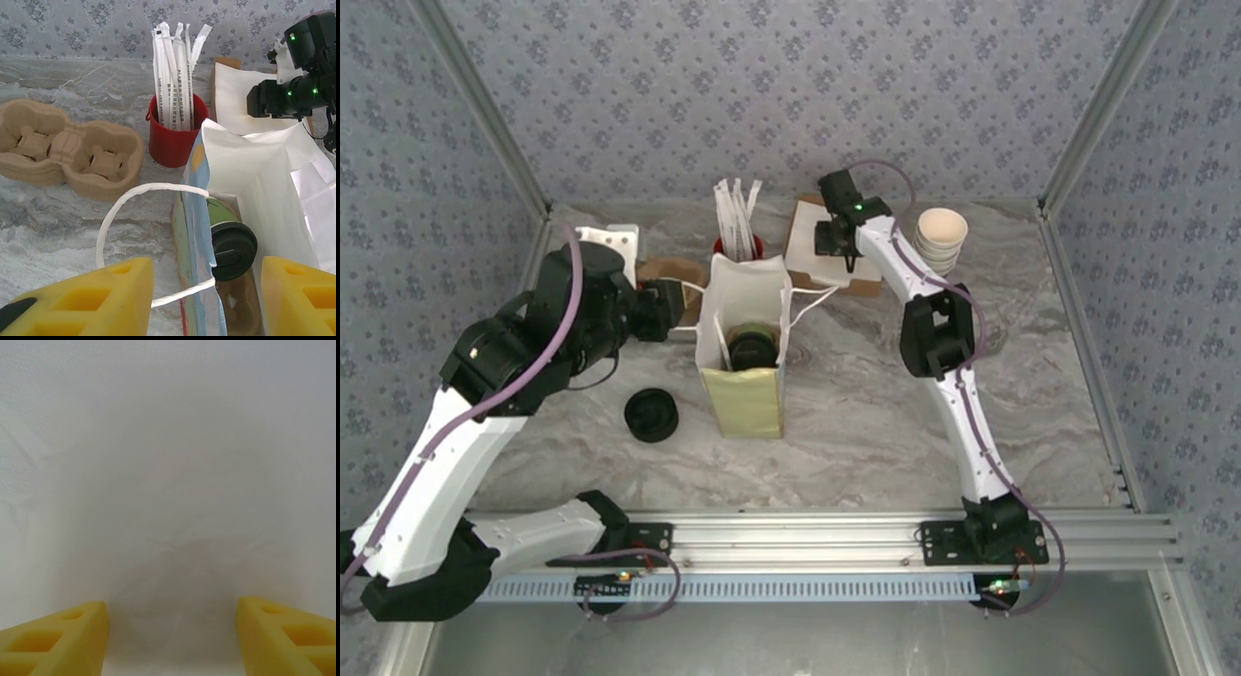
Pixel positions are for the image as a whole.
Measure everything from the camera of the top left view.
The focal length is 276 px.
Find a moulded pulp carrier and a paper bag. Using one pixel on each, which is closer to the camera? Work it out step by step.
Moulded pulp carrier: at (60, 150), depth: about 38.2 cm
Paper bag: at (277, 189), depth: about 33.7 cm
Compare the depths: 33.7 < 38.2
Answer: paper bag
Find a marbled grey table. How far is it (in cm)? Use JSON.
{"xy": [46, 231], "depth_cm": 43.1}
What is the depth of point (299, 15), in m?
0.63
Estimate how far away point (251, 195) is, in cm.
41.1
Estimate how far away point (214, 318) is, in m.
0.20
